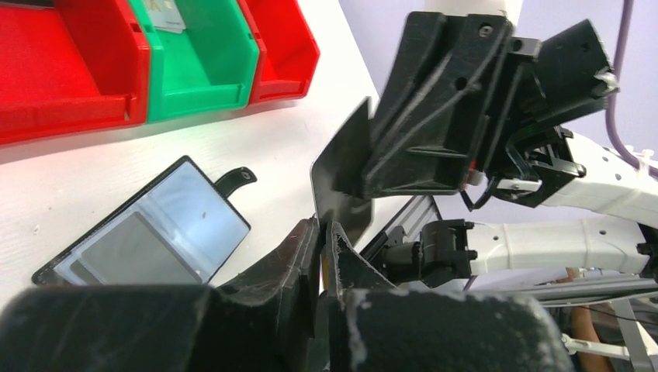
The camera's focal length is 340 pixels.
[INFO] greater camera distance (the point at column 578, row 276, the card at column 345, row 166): The point at column 578, row 276.
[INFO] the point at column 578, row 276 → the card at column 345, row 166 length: 29 inches.
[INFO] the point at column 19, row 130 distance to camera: 8 inches.
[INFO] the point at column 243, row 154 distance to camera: 16 inches.
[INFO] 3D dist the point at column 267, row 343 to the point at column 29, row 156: 11 inches.
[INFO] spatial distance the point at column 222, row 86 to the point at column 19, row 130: 7 inches.
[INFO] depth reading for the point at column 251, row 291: 3 inches.
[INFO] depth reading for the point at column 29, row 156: 9 inches.
